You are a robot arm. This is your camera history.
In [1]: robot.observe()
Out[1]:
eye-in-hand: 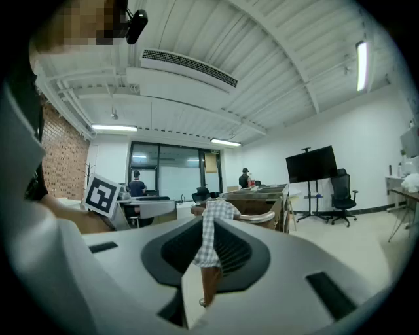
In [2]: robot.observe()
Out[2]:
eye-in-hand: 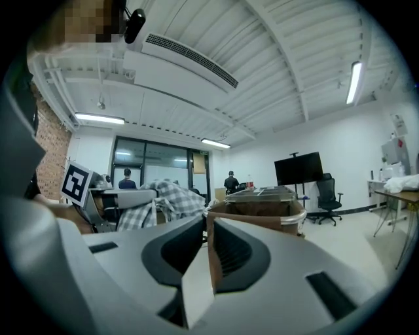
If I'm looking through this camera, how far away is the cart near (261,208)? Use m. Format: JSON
{"value_m": 0.50}
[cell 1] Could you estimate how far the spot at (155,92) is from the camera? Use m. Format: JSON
{"value_m": 1.25}
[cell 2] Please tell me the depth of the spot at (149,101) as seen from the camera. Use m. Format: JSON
{"value_m": 1.71}
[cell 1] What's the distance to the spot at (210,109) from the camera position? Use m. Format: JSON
{"value_m": 1.97}
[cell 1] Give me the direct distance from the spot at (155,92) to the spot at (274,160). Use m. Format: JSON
{"value_m": 3.60}
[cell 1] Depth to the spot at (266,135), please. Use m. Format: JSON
{"value_m": 3.16}
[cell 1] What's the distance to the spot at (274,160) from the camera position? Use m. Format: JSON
{"value_m": 2.94}
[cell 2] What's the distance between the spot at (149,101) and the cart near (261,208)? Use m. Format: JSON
{"value_m": 2.58}
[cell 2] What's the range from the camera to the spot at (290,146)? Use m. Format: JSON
{"value_m": 2.53}
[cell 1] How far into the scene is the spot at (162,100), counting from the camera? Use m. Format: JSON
{"value_m": 1.54}
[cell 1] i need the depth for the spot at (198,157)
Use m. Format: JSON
{"value_m": 3.91}
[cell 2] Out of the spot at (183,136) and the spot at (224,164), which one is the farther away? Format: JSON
{"value": "spot at (224,164)"}
